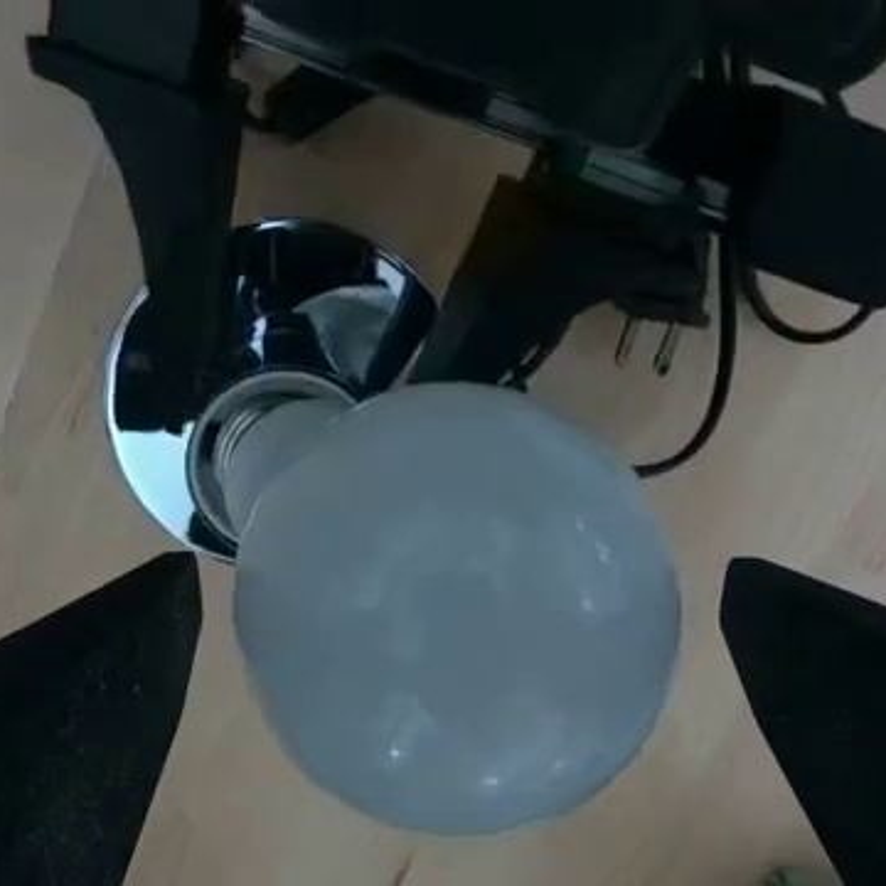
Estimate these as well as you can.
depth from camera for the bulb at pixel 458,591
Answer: The depth is 8.9 centimeters.
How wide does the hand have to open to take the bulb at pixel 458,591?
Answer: The bulb at pixel 458,591: about 5.2 centimeters.
